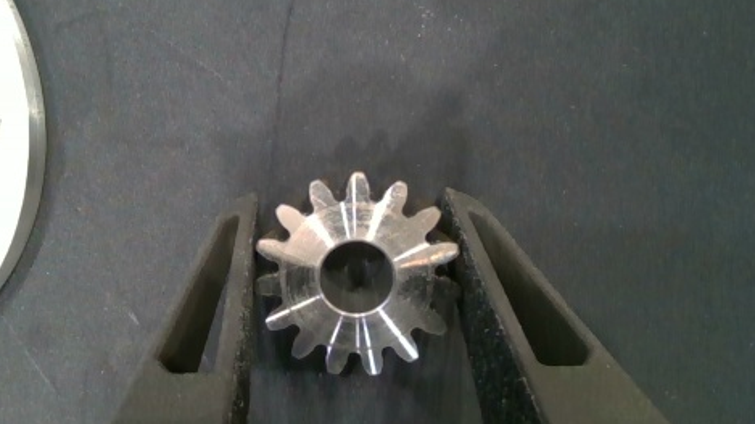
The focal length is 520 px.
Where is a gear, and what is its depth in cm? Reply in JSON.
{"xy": [353, 281], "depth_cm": 11.6}
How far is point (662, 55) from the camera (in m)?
0.12
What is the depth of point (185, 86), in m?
0.13
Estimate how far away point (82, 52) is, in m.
0.13
